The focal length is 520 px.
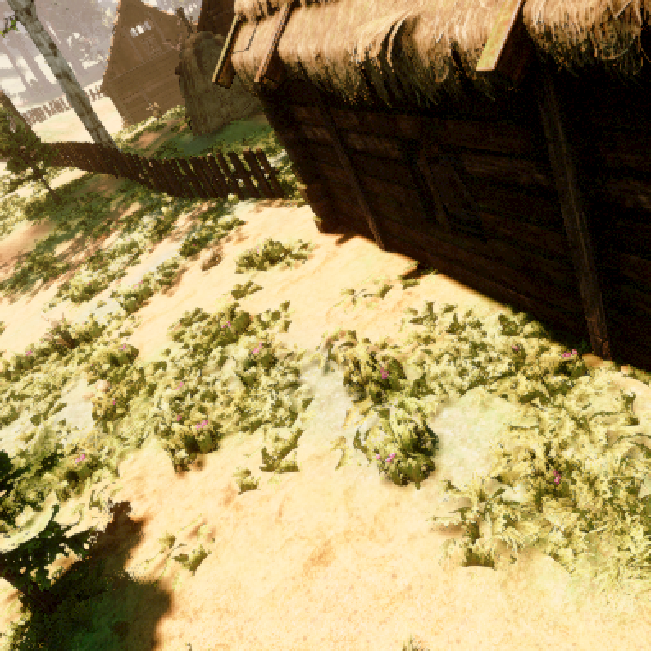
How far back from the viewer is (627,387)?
198 inches

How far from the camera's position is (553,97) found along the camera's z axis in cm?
367

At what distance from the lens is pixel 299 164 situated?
354 inches

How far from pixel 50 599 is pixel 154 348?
13.6ft

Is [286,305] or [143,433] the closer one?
[143,433]

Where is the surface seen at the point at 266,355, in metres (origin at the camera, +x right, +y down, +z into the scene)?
(-0.82, 0.36, 7.41)

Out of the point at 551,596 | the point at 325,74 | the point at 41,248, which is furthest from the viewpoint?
the point at 41,248

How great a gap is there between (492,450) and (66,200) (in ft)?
57.6

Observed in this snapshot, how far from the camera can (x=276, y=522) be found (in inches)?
220

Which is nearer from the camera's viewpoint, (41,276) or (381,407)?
(381,407)

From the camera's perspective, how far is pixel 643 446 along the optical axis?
4.56m

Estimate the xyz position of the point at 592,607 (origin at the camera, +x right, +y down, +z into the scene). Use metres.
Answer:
(1.86, 1.92, 3.99)

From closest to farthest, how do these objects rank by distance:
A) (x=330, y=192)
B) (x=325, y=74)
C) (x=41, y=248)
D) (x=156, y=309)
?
(x=325, y=74) → (x=330, y=192) → (x=156, y=309) → (x=41, y=248)

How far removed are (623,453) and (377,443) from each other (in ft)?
7.01

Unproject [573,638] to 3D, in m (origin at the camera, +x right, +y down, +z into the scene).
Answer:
(1.68, 2.08, 3.91)

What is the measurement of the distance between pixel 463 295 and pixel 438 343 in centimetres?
86

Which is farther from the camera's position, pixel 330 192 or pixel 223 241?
pixel 223 241

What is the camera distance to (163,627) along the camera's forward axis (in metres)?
5.28

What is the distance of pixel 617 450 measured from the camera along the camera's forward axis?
460cm

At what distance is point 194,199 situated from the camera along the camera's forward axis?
48.1ft

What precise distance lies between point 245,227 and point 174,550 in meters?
7.35

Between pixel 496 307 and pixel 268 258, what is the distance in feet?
15.1

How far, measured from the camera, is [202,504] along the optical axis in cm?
617
